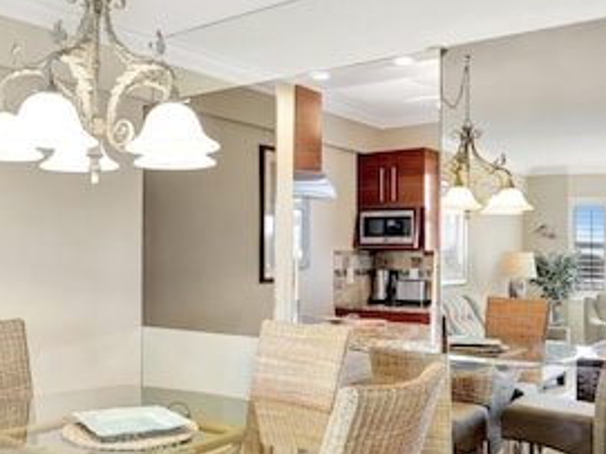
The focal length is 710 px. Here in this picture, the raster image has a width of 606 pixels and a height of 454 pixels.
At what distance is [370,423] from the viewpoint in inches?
56.3

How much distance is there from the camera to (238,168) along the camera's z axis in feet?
12.8

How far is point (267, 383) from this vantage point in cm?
290

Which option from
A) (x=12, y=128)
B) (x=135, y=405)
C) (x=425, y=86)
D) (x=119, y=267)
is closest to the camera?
(x=12, y=128)

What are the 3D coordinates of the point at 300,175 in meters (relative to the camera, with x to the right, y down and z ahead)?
(-0.02, -0.27, 3.77)

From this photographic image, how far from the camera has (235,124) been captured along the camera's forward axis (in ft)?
12.7

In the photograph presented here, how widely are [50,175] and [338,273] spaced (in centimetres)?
156

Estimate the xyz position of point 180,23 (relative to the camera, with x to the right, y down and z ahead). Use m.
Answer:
(-0.64, -1.05, 3.72)

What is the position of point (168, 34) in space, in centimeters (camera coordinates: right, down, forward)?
(-73, -103, 386)

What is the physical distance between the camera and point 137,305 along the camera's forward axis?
3.93 meters

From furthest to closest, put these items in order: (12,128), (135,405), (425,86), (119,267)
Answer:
(119,267), (425,86), (135,405), (12,128)

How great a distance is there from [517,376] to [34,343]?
224 cm

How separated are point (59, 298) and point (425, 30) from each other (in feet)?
7.11

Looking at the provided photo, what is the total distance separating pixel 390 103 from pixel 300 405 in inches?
61.0

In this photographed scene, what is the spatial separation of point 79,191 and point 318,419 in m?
1.84

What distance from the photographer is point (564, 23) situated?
2.79 m

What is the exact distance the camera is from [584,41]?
274 cm

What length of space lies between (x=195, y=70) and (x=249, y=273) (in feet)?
3.79

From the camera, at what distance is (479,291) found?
118 inches

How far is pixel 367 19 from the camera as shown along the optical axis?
10.8 ft

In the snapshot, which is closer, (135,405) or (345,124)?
(135,405)

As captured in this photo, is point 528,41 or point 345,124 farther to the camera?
point 345,124

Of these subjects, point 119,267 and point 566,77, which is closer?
point 566,77
